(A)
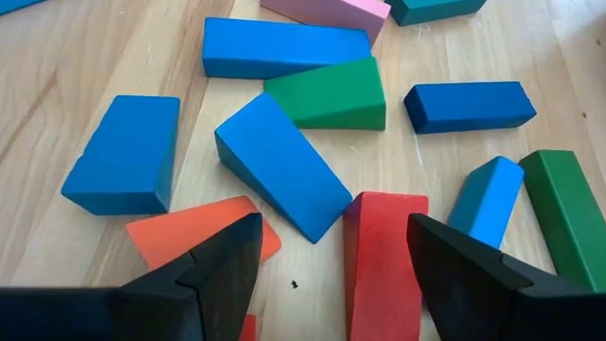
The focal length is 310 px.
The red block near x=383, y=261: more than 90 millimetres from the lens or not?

Yes

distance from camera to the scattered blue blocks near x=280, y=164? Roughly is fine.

133 millimetres

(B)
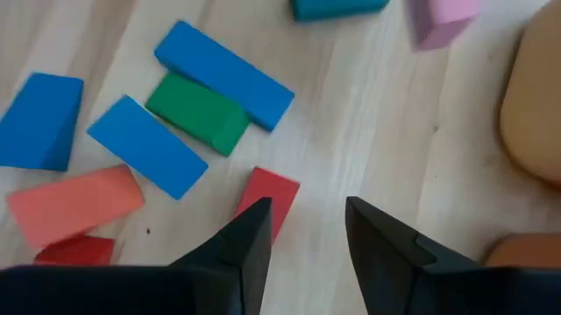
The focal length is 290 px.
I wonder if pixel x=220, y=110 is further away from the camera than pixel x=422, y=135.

No

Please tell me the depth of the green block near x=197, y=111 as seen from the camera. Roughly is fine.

175 millimetres

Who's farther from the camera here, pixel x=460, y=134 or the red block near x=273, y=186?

Pixel x=460, y=134

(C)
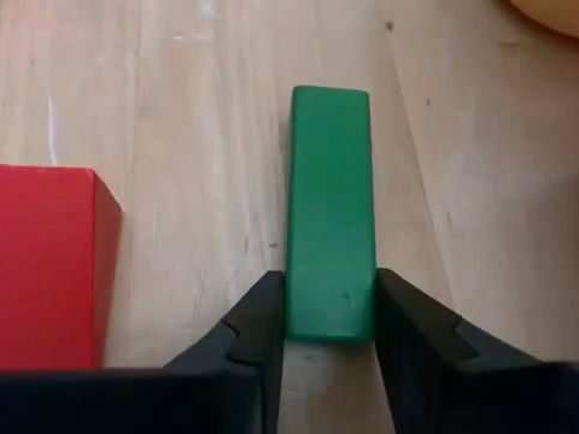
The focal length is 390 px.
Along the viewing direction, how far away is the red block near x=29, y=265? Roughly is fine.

84 millimetres

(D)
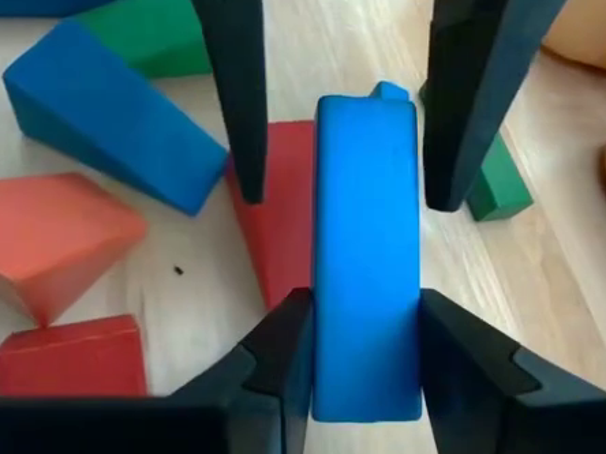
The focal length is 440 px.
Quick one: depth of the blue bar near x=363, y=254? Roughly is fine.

100 millimetres

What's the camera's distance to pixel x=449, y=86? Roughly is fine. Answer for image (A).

171 millimetres

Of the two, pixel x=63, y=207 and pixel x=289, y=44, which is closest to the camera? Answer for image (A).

Pixel x=63, y=207

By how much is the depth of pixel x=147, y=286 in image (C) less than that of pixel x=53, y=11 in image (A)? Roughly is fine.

61 millimetres

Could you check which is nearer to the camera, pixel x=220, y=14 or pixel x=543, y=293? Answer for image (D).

Pixel x=220, y=14

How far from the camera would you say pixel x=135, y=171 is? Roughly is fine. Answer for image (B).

179 millimetres

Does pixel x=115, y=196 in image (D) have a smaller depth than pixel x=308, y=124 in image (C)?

No

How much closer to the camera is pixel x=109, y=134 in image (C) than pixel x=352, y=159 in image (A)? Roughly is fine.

42 millimetres

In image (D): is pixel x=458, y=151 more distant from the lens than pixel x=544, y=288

No

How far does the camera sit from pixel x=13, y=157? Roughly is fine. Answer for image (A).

131 millimetres

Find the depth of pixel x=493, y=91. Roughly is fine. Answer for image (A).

175 millimetres

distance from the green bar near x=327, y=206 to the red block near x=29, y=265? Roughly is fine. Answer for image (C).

71 millimetres

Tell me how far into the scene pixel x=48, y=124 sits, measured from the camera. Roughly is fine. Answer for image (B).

159 millimetres

